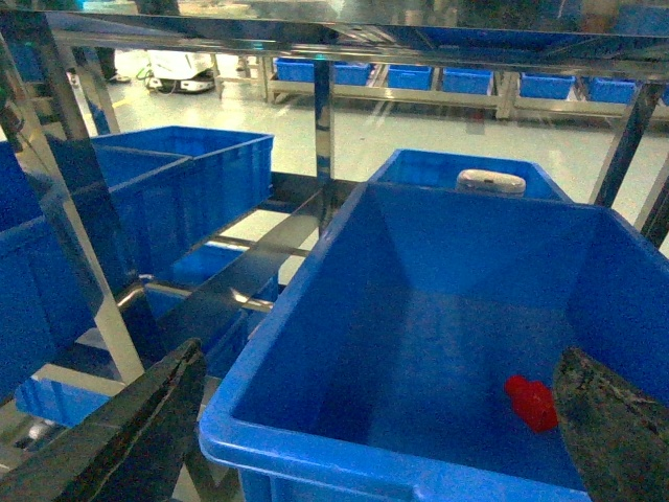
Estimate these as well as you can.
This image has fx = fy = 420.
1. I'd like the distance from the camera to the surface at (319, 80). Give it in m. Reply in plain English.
Maybe 0.937 metres.
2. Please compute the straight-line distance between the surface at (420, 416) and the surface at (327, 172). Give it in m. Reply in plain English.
It's about 0.747 metres.
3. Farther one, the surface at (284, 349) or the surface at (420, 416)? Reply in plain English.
It would be the surface at (420, 416).
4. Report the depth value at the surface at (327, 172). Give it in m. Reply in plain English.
Estimated at 1.073 metres.
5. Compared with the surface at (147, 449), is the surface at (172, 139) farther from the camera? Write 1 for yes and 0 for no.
1
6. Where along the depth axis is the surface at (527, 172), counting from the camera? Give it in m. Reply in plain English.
The depth is 0.938 metres.
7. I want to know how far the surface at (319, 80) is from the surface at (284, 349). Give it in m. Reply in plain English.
That's roughly 0.791 metres.
